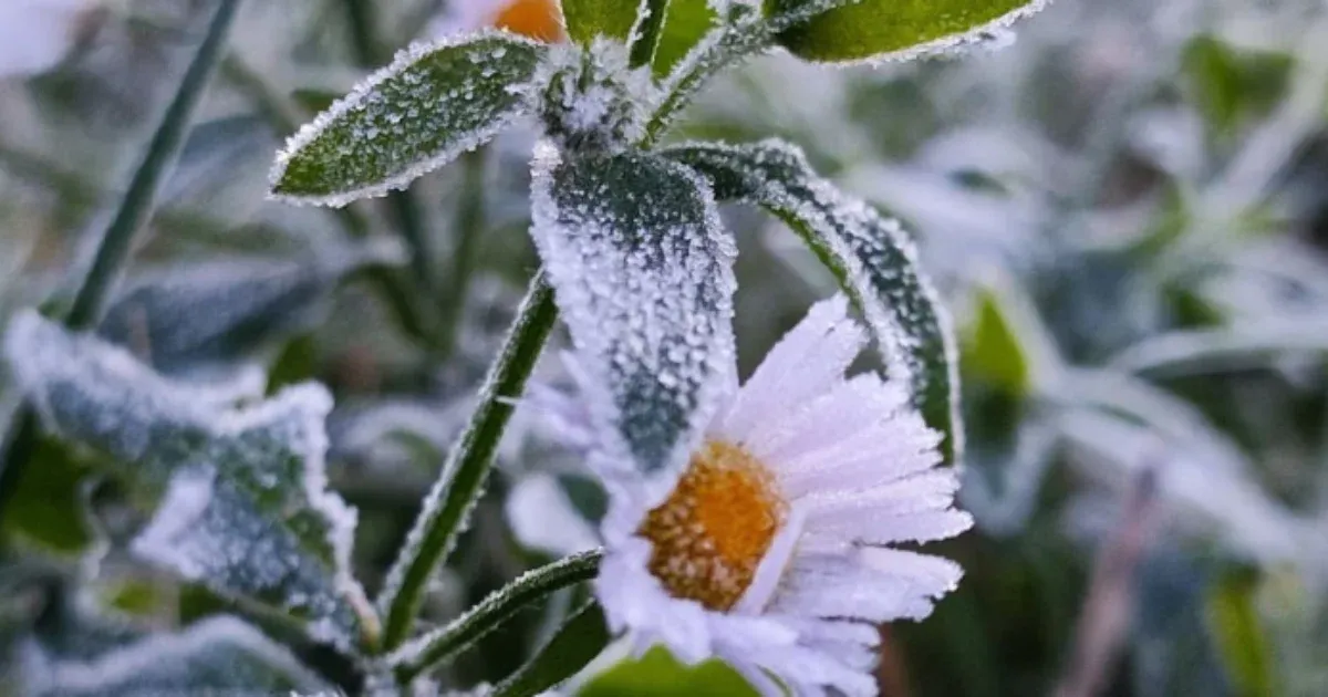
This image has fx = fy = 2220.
Compare the depth of the surface at 620,298 and the green stem near 466,466. Which is farther? Use a full sentence. Answer: Between the surface at 620,298 and the green stem near 466,466, the greater distance from the camera belongs to the green stem near 466,466.
What distance is the surface at 380,126 from the camera at, in centimetres? Use a full sentence. Answer: The z-distance from the camera to the surface at 380,126 is 13.1 centimetres.
Depth estimate for the green foliage near 854,267, please. Use centimetres. Use a full sentence. Answer: Measured from the camera, the green foliage near 854,267 is 13.7 centimetres away.
